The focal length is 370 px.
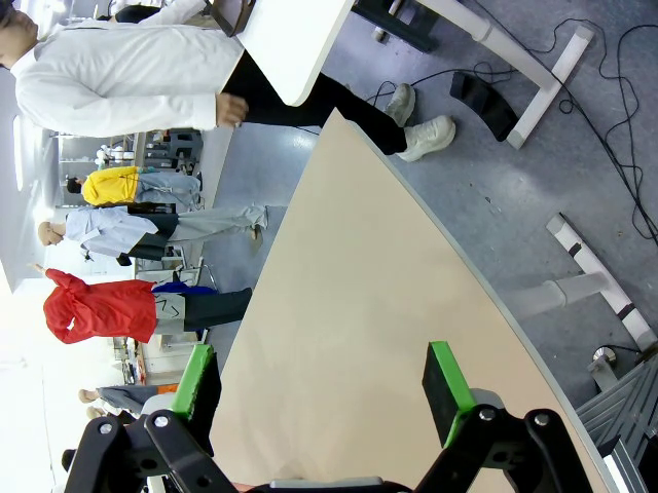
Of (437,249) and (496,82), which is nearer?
(437,249)

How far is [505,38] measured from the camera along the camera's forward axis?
79.4 centimetres

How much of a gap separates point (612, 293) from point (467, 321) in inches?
32.93

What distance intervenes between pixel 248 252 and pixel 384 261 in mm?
2755

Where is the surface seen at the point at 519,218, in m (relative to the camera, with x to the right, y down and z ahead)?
(0.617, -0.117, 1.108)

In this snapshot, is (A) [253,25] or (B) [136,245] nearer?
(A) [253,25]

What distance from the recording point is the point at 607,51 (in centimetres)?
78.5

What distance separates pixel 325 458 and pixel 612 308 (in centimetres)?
90.4

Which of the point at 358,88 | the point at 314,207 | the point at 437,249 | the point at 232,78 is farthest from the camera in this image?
the point at 358,88

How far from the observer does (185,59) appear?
850 millimetres

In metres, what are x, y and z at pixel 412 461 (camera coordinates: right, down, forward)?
(0.095, 0.240, 0.379)

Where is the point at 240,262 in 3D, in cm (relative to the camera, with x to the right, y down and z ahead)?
(-79.5, 7.4, 323.1)

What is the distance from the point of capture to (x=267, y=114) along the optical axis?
3.423 ft

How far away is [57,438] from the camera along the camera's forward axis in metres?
3.787

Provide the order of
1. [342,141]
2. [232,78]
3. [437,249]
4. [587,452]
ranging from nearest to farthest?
[587,452], [437,249], [342,141], [232,78]

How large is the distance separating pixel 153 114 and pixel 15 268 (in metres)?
5.298

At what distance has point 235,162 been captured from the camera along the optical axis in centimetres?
327.2

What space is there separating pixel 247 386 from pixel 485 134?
3.636 feet

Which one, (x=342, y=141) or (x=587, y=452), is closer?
(x=587, y=452)

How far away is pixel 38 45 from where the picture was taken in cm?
67.7

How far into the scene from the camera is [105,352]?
4969 millimetres

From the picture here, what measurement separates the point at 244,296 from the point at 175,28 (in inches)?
83.87

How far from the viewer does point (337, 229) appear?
1.634 ft
